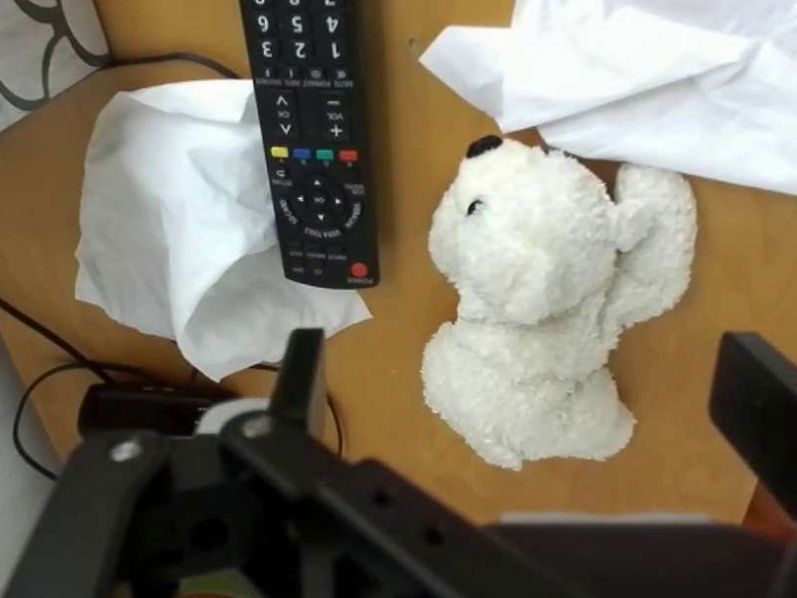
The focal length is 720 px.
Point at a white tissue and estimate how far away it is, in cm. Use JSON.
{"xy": [179, 270], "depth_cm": 31.8}
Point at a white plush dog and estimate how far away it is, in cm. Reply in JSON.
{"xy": [564, 262], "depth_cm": 27.3}
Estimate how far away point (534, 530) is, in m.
0.094
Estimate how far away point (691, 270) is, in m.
0.320
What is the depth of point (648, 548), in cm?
9.0
